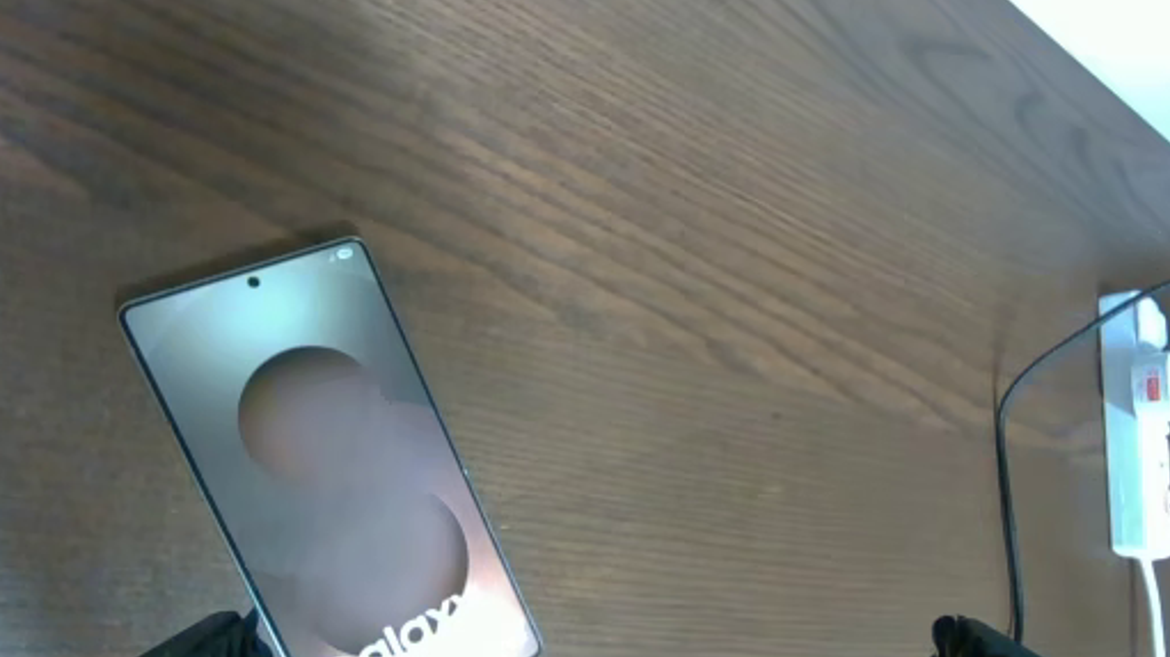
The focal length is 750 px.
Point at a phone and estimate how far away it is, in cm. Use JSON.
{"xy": [273, 355], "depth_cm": 23.4}
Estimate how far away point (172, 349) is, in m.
0.219
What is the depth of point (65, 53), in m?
0.219
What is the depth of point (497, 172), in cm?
29.8
